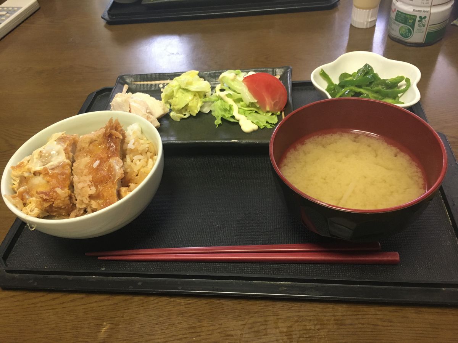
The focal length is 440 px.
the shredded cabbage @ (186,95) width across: 48 mm
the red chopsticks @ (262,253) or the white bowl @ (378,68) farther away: the white bowl
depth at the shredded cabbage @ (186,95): 432 mm
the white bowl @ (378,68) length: 107 mm
